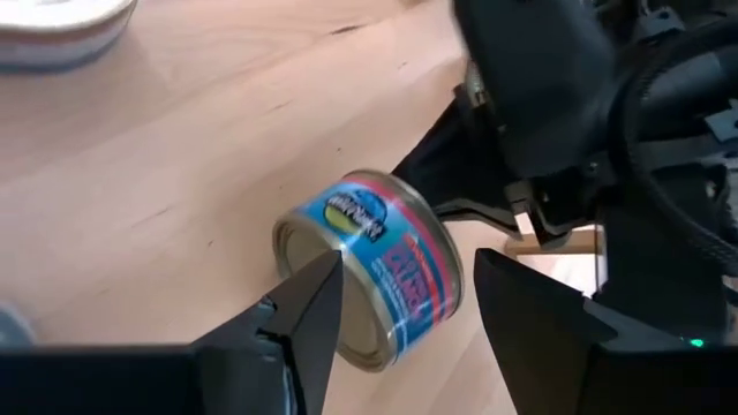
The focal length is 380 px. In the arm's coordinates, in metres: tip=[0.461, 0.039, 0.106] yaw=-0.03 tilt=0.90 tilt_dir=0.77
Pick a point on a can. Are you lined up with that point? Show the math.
Can: pixel (370, 219)
Spot straight below the gripper: (244, 280)
Gap right in the picture: about 0.009 m
Gap up in the picture: about 0.020 m
Picture right, in the arm's axes = (cos(yaw), sin(yaw)) = (cos(-0.03), sin(-0.03)) = (1.000, -0.030)
Picture up, in the arm's axes = (-sin(yaw), cos(yaw)) = (0.030, 1.000)
Move = gap right * picture right + gap up * picture up = 0.009 * (1.000, -0.030) + 0.020 * (0.030, 1.000) = (0.010, 0.020) m
Target = tip + move = (0.461, 0.039) + (0.010, 0.020) = (0.471, 0.059) m
Distance to move = sqrt(0.010^2 + 0.020^2) = 0.022 m
Lined up (within 0.02 m)? 0.022 >= 0.02, so no
